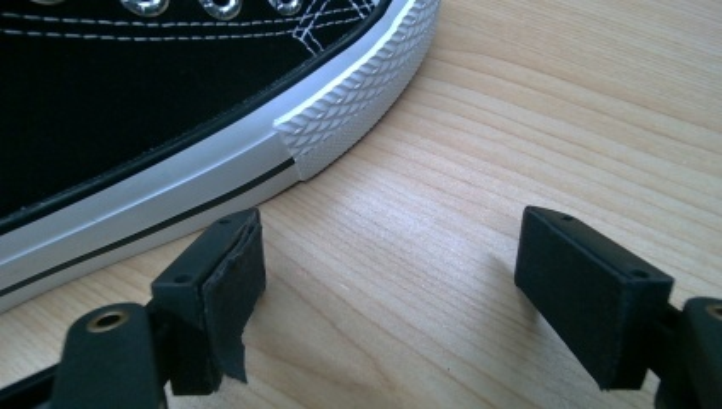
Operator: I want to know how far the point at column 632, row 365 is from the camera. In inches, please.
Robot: 2.5 inches
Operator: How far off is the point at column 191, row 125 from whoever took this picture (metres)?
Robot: 0.090 metres
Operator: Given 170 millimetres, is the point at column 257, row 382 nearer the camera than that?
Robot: yes
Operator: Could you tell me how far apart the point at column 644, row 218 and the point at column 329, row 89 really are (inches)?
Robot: 4.2 inches
